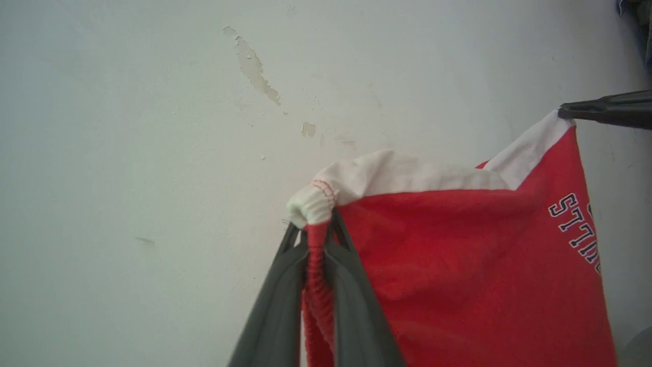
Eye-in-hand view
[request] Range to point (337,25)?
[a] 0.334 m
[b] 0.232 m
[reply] [b]
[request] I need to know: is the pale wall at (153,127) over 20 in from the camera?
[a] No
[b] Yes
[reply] [a]
